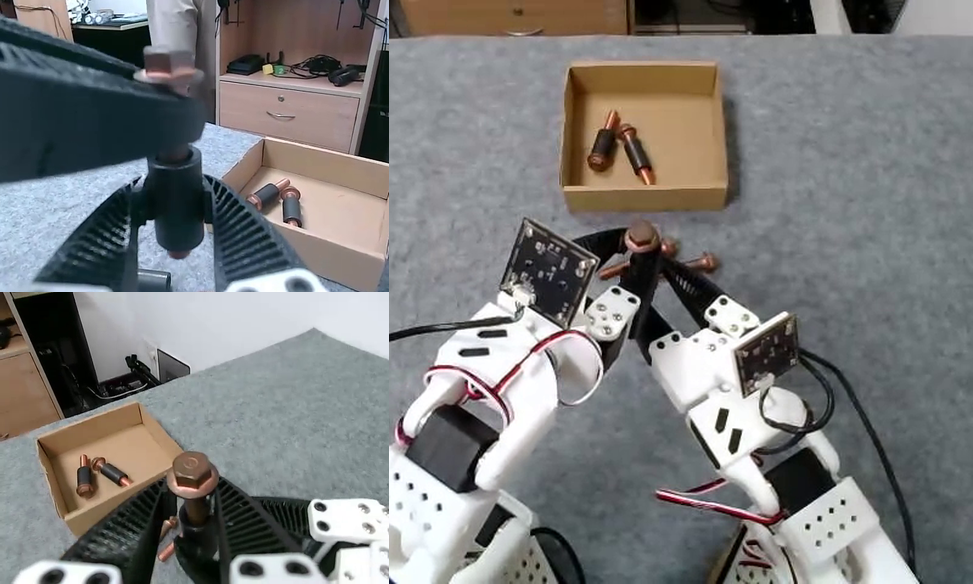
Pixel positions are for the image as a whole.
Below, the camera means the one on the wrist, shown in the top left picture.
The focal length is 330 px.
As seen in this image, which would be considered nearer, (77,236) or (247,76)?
(77,236)

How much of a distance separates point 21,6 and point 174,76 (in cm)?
151.2

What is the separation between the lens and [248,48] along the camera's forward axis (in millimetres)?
1096

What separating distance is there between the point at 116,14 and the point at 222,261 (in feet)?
6.153

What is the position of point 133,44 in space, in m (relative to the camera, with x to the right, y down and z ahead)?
(-0.325, -0.542, 1.741)

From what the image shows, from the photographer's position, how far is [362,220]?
1.042 ft

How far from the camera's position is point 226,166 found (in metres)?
0.425

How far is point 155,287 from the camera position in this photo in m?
0.254

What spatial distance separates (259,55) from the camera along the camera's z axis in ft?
3.591

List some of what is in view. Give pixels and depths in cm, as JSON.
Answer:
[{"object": "loose black sleeve", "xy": [154, 283], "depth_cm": 25.5}, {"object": "box", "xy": [332, 252], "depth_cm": 25.0}]

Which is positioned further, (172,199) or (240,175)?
(240,175)

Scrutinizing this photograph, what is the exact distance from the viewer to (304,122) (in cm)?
96.6

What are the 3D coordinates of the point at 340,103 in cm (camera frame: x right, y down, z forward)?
(40.3, -11.5, 89.7)

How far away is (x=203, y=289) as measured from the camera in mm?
260

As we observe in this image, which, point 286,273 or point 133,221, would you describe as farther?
point 133,221

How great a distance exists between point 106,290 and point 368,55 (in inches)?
40.55

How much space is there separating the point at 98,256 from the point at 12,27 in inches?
2.42

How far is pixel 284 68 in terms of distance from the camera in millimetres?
1029
